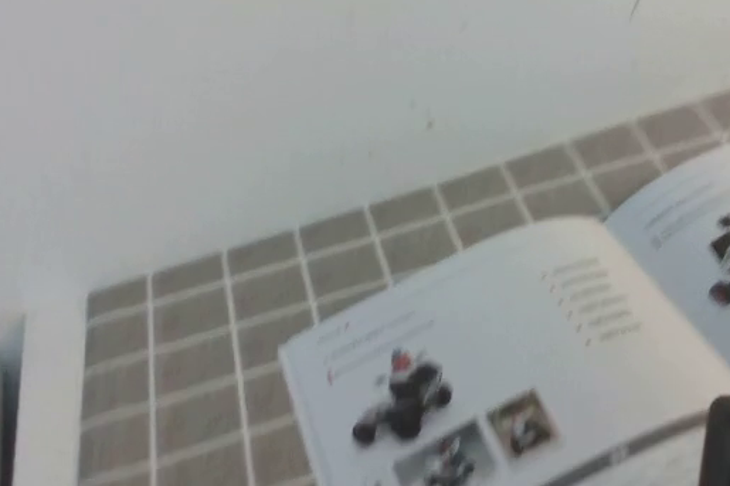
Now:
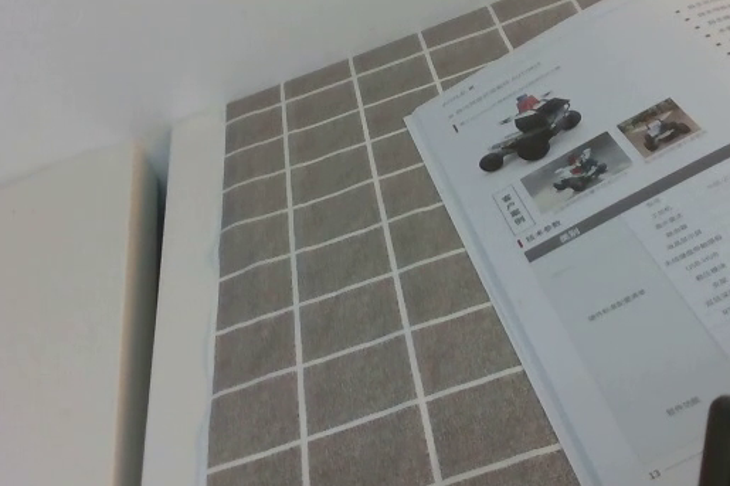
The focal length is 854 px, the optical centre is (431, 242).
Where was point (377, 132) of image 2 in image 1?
[249, 363]
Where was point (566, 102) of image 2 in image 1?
[439, 370]
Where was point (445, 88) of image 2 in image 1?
[321, 318]
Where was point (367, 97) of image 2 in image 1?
[240, 310]
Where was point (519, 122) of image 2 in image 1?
[393, 387]
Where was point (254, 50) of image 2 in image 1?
[121, 247]
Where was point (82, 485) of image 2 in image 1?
out of view
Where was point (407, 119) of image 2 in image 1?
[281, 352]
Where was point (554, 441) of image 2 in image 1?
out of view
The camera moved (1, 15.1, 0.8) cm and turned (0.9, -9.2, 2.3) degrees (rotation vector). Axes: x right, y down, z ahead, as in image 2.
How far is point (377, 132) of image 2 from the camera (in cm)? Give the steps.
Match in image 1: (249, 363)
Lens distortion: small
Corrected for the turn = (249, 363) rotated by (-0.9, 9.2, -2.3) degrees = (394, 378)
Shift in y = 378 − 132 = 246 px
Pixels from centre = 378 − 242 = 136 px
Depth = (focal length × move down − pixels from centre × move ahead) ÷ shift = (854 × 15.1 − 136 × 0.8) ÷ 246 = (12895.4 − 108.8) ÷ 246 = 12786.6 ÷ 246 = 52.0 cm
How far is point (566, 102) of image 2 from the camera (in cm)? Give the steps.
Match in image 1: (439, 370)
Lens distortion: small
Corrected for the turn = (439, 370) rotated by (-0.9, 9.2, -2.3) degrees = (583, 383)
Shift in y = 383 − 102 = 281 px
Pixels from centre = 383 − 242 = 141 px
Depth = (focal length × move down − pixels from centre × move ahead) ÷ shift = (854 × 15.1 − 141 × 0.8) ÷ 281 = (12895.4 − 112.8) ÷ 281 = 12782.6 ÷ 281 = 45.5 cm
